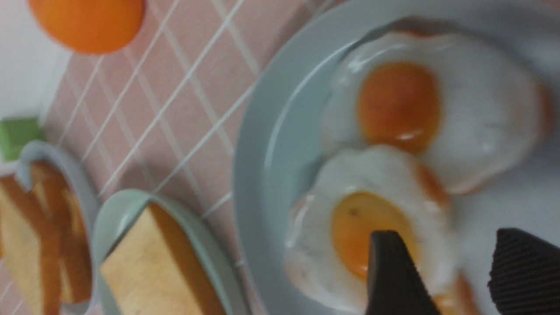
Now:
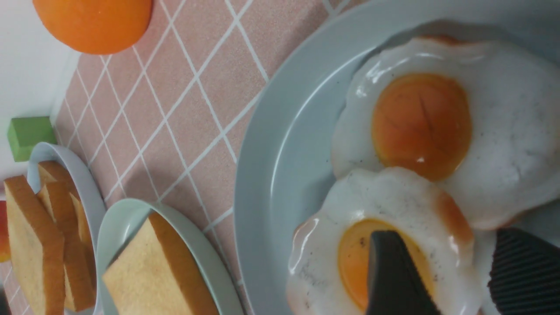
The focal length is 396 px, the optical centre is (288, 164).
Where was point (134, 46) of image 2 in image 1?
[126, 47]
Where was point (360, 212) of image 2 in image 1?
[350, 187]
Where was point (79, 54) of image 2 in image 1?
[69, 57]
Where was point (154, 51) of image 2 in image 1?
[147, 50]
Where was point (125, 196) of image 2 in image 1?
[122, 188]
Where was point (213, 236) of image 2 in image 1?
[210, 222]
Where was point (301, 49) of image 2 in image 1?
[290, 44]
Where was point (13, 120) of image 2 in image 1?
[3, 122]
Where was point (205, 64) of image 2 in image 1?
[197, 62]
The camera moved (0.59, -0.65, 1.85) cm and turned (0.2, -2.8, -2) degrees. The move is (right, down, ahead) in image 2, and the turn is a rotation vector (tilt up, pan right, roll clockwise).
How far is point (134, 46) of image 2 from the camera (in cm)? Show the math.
Match in image 1: (126, 47)
Lens distortion: small
Without the rotation = (126, 47) rotated by (-0.2, 2.8, 2) degrees = (152, 45)
Parallax in x = 152 − 134 = 18 px
Pixels from centre = 152 − 288 = -136 px
Depth = (focal length × move right − pixels from centre × move ahead) ÷ parallax = (396 × 0.59 − (-136) × 1.85) ÷ 18 = (233.64 − (-251.6)) ÷ 18 = 485.24 ÷ 18 = 27.0 cm
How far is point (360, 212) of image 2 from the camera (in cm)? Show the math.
Match in image 1: (350, 187)
Lens distortion: small
Without the rotation = (350, 187) rotated by (-0.2, 2.8, 2) degrees = (369, 191)
Parallax in y = 191 − 212 = -21 px
Pixels from centre = 191 − 164 = 27 px
Depth = (focal length × move down − pixels from centre × move ahead) ÷ parallax = (396 × (-0.65) − 27 × 1.85) ÷ (-21) = (-257.4 − 49.95) ÷ (-21) = -307.35 ÷ (-21) = 14.6 cm
